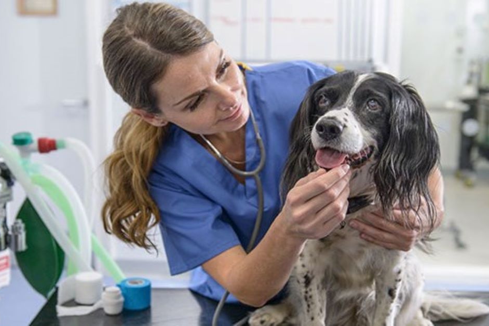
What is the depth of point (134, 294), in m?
1.568
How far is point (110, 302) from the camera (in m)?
1.548
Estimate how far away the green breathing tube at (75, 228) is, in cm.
198.8
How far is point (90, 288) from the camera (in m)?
1.598
